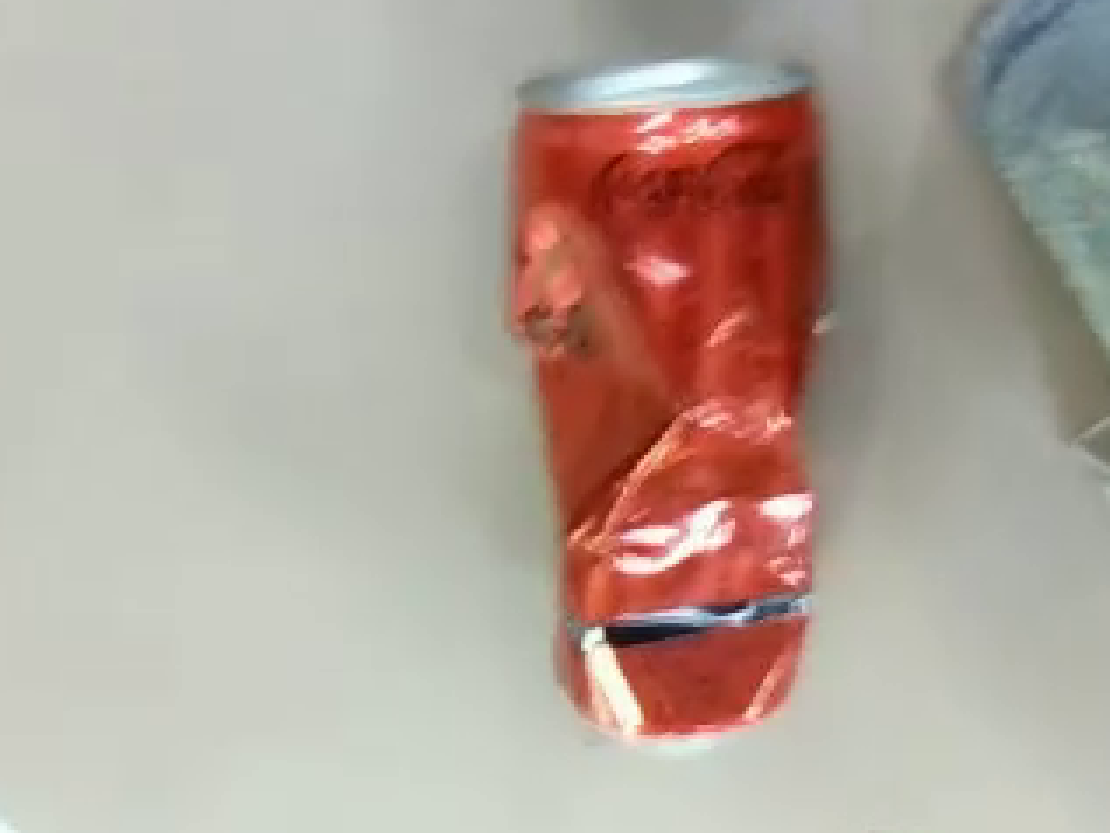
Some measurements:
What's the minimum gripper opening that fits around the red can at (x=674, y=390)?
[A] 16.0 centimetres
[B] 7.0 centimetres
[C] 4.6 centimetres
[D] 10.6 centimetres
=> [C]
